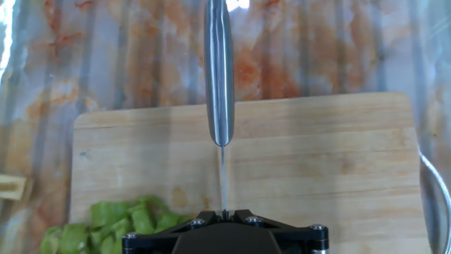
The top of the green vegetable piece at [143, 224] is 37 millimetres above the table.
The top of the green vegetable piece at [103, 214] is 36 millimetres above the table.
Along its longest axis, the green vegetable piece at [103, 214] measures 32 millimetres.
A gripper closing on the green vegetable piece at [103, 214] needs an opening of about 20 millimetres.
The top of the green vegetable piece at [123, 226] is 34 millimetres above the table.
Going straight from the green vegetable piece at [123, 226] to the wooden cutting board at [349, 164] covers 218 millimetres.
